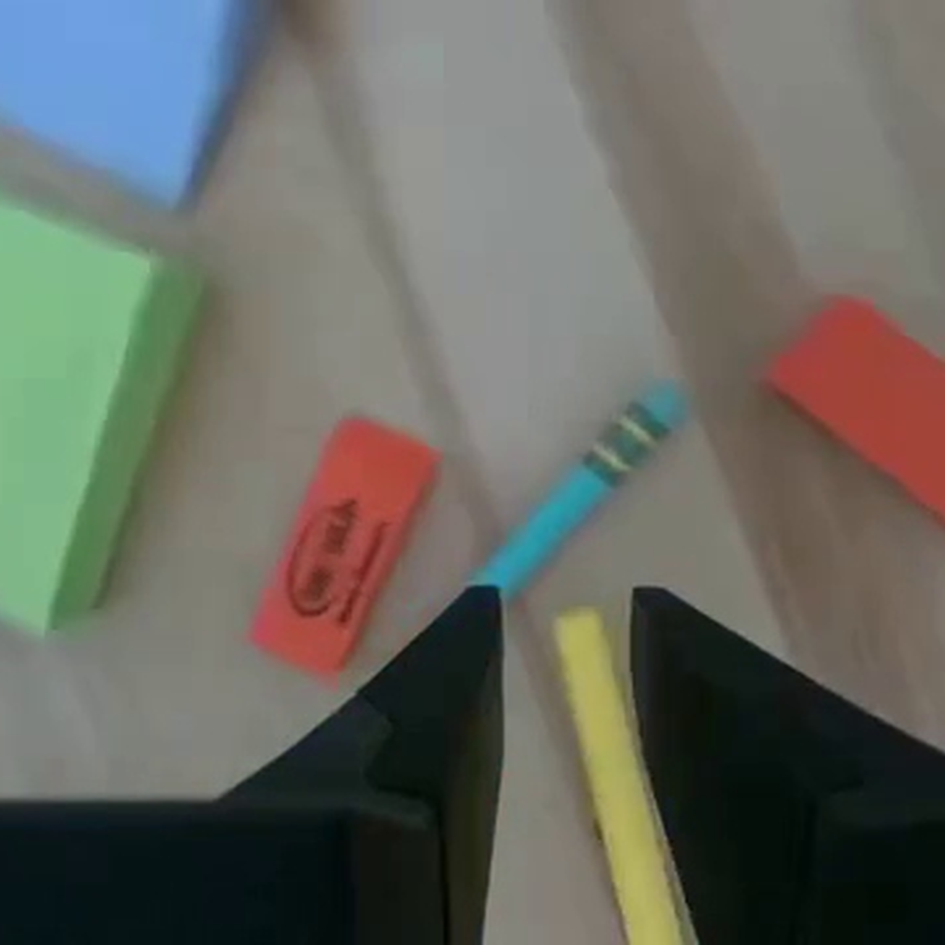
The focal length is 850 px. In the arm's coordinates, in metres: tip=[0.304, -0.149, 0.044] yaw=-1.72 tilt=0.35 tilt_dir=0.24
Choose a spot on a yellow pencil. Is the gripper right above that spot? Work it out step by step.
Yellow pencil: pixel (615, 770)
Spot straight below the gripper: (586, 576)
Error right in the picture: about 0.005 m
Error up in the picture: about -0.036 m
Picture right, in the arm's axes = (cos(yaw), sin(yaw)) = (cos(-1.72), sin(-1.72)) = (-0.149, -0.989)
Picture up, in the arm's axes = (-sin(yaw), cos(yaw)) = (0.989, -0.149)
Move = error right * picture right + error up * picture up = 0.005 * (-0.149, -0.989) + (-0.036) * (0.989, -0.149) = (-0.036, 0.000) m
New position = tip + move = (0.304, -0.149) + (-0.036, 0.000) = (0.268, -0.149) m
Length of the move = sqrt((-0.036)^2 + 0.000^2) = 0.036 m
Lined up (within 0.02 m)? 0.036 >= 0.02, so no
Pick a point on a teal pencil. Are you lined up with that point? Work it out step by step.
Teal pencil: pixel (581, 492)
Spot straight below the gripper: (586, 576)
Error right in the picture: about 0.000 m
Error up in the picture: about 0.016 m
Picture right, in the arm's axes = (cos(yaw), sin(yaw)) = (cos(-1.72), sin(-1.72)) = (-0.149, -0.989)
Picture up, in the arm's axes = (-sin(yaw), cos(yaw)) = (0.989, -0.149)
Move = error right * picture right + error up * picture up = 0.000 * (-0.149, -0.989) + 0.016 * (0.989, -0.149) = (0.016, -0.002) m
New position = tip + move = (0.304, -0.149) + (0.016, -0.002) = (0.320, -0.151) m
Length of the move = sqrt(0.016^2 + (-0.002)^2) = 0.016 m
Lined up (within 0.02 m)? 0.016 < 0.02, so yes
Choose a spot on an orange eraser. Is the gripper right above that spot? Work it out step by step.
Orange eraser: pixel (345, 542)
Spot straight below the gripper: (586, 576)
Error right in the picture: about -0.045 m
Error up in the picture: about 0.006 m
Picture right, in the arm's axes = (cos(yaw), sin(yaw)) = (cos(-1.72), sin(-1.72)) = (-0.149, -0.989)
Picture up, in the arm's axes = (-sin(yaw), cos(yaw)) = (0.989, -0.149)
Move = error right * picture right + error up * picture up = -0.045 * (-0.149, -0.989) + 0.006 * (0.989, -0.149) = (0.013, 0.044) m
New position = tip + move = (0.304, -0.149) + (0.013, 0.044) = (0.317, -0.105) m
Length of the move = sqrt(0.013^2 + 0.044^2) = 0.046 m
Lined up (within 0.02 m)? 0.046 >= 0.02, so no
